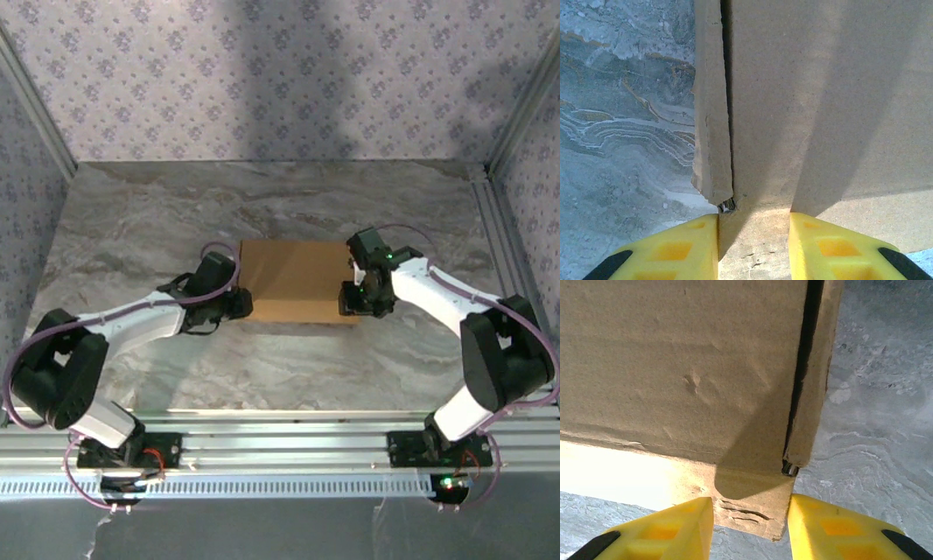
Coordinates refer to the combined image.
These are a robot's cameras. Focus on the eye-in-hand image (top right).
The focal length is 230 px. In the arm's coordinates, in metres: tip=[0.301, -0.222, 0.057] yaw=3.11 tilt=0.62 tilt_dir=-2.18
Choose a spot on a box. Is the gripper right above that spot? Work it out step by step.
Box: pixel (793, 105)
Going straight down, the gripper lands at: (752, 226)
Offset right in the image ≈ 0.011 m
Offset up in the image ≈ 0.047 m
Image right, in the arm's axes = (cos(yaw), sin(yaw)) = (cos(3.11), sin(3.11)) = (-1.000, 0.032)
Image up, in the arm's axes = (-sin(yaw), cos(yaw)) = (-0.032, -1.000)
Move = offset right × image right + offset up × image up = 0.011 × (-1.000, 0.032) + 0.047 × (-0.032, -1.000) = (-0.013, -0.047) m
New position = tip + move = (0.301, -0.222) + (-0.013, -0.047) = (0.288, -0.269) m
Distance to move = √((-0.013)² + (-0.047)²) = 0.049 m
Lined up (within 0.02 m)? 0.049 ≥ 0.02, so no
